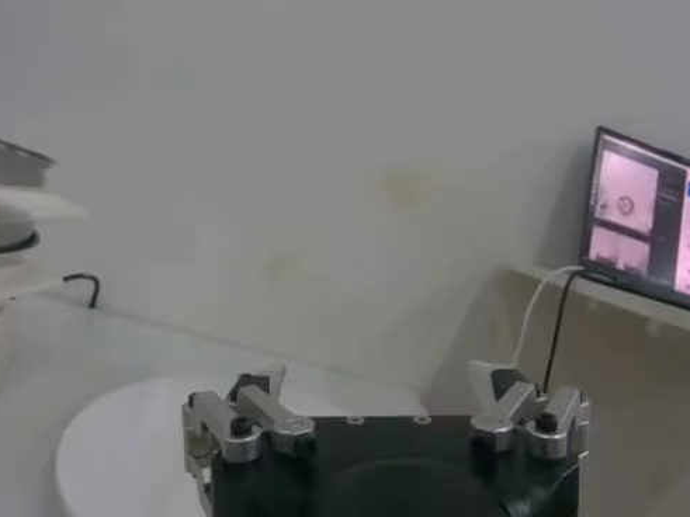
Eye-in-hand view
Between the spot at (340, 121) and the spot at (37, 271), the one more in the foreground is the spot at (37, 271).
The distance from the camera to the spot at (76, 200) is 0.709 m.
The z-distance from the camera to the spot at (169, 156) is 0.722 m.
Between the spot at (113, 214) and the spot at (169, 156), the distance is 0.123 m.
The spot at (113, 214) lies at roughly 0.715 m from the camera.
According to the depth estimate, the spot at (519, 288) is 0.767 m from the camera.
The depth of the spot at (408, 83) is 0.743 m.
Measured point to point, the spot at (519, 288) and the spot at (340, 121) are 0.402 m apart.
